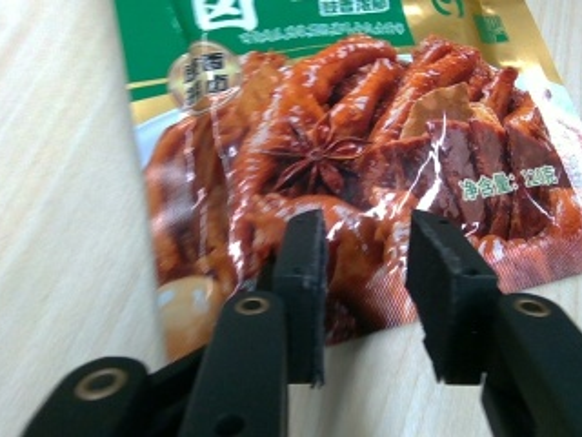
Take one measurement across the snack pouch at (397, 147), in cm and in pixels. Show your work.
Actual size ≈ 15.9 cm
Edges: (147, 183), (579, 121)
Size in the image = sqrt((579 - 147)^2 + (183 - 121)^2) = 436 px
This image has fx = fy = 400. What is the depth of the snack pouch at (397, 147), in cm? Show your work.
Depth = focal length * actual size / size in the image = 400 * 15.9 / 436 = 14.6 cm
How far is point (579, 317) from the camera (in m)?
0.134
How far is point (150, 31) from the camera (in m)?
0.137
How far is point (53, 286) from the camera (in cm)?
11.8
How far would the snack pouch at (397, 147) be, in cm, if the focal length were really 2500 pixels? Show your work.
Depth = focal length * actual size / size in the image = 2500 * 15.9 / 436 = 91.2 cm
